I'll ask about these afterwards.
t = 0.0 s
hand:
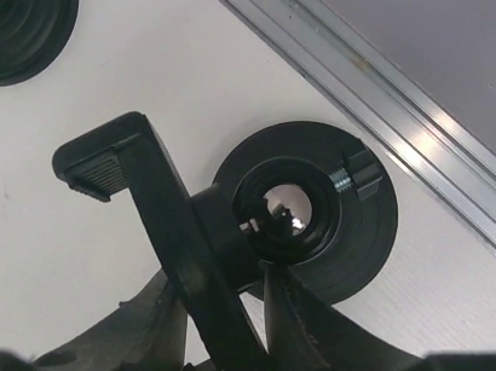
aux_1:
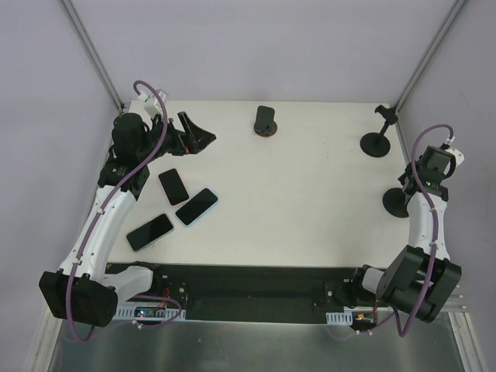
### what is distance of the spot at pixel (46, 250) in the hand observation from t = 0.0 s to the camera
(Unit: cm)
31.2 centimeters

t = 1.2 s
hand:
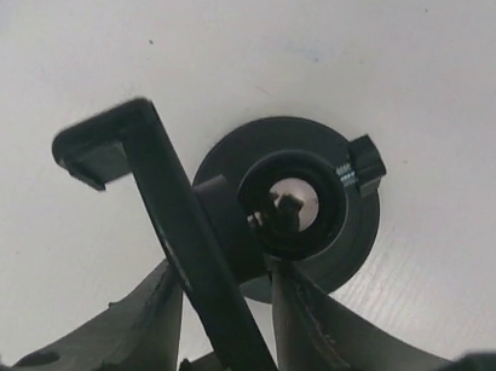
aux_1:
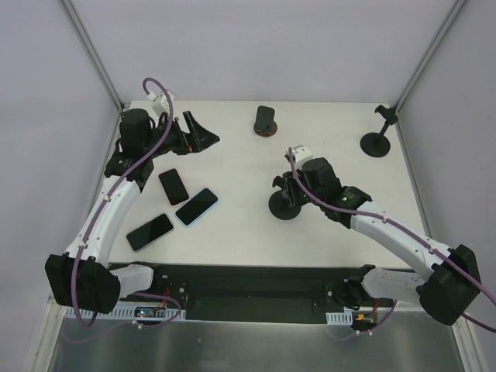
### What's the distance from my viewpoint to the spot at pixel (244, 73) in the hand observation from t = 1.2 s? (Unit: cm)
29.8 centimeters

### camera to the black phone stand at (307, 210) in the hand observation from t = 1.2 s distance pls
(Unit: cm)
11.5 centimeters

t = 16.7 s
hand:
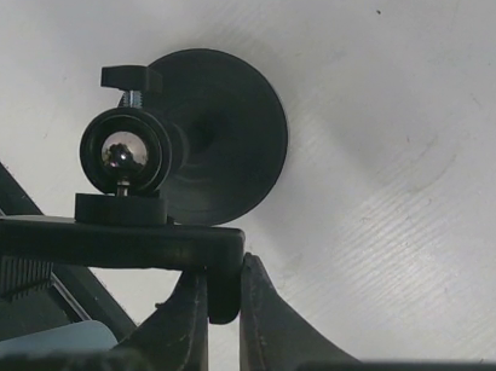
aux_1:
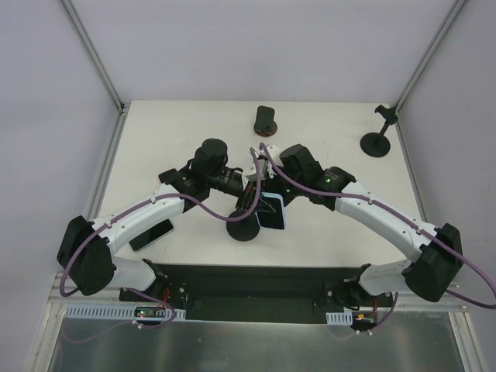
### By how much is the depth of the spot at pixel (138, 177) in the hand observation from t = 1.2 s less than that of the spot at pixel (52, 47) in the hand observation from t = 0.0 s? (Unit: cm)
21.6 centimeters

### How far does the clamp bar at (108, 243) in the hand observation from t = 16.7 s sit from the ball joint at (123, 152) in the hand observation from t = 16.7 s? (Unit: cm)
2.8 centimeters

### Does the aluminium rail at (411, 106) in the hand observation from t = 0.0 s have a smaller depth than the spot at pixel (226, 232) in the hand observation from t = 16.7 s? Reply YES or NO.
NO

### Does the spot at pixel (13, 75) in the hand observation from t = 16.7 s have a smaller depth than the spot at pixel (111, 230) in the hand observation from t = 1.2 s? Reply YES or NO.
NO

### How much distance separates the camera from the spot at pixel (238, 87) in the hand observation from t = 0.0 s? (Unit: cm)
30.4 centimeters

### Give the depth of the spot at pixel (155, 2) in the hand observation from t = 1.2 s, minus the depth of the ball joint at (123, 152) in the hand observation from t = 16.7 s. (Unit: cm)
16.8 centimeters

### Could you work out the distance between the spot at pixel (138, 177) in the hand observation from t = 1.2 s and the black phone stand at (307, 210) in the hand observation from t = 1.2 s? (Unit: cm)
4.1 centimeters

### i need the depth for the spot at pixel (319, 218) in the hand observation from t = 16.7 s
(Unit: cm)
30.9 centimeters

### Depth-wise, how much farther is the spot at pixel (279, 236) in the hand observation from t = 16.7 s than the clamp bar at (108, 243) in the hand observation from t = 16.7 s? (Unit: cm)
19.0 centimeters

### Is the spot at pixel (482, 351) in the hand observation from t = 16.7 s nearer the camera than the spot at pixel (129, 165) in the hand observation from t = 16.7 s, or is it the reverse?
the spot at pixel (129, 165) in the hand observation from t = 16.7 s

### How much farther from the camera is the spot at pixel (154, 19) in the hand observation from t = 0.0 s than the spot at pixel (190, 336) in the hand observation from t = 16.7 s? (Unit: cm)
23.2 centimeters

